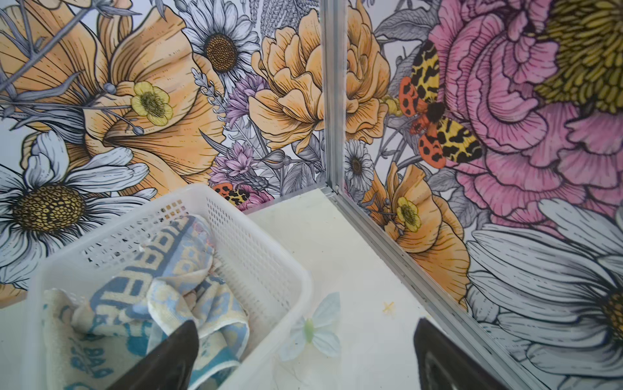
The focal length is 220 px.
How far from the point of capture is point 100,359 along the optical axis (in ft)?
0.808

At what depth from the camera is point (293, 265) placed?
11.03 inches

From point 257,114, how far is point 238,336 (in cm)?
37.4

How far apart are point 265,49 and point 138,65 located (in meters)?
0.204

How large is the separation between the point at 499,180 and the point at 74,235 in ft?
2.300

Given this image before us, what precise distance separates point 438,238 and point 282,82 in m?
0.393

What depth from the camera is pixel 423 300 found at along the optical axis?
0.340 metres

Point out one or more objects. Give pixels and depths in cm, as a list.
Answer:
- white basket [266,266]: 33.5 cm
- pale paper butterfly [318,329]: 31.2 cm

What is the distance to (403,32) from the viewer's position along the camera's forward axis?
0.297 meters

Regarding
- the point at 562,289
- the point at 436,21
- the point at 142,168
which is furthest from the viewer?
the point at 142,168

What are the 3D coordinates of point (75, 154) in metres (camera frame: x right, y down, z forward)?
(-0.386, -0.080, 0.365)

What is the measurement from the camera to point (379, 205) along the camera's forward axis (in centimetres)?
47.5

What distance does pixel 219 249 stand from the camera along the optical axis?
43.5 cm

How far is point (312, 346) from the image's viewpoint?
29.7cm

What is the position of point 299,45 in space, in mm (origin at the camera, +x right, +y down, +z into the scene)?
(-14, -283, 417)

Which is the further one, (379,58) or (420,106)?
(379,58)

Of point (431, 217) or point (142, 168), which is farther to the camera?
point (142, 168)

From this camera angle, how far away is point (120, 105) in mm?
356
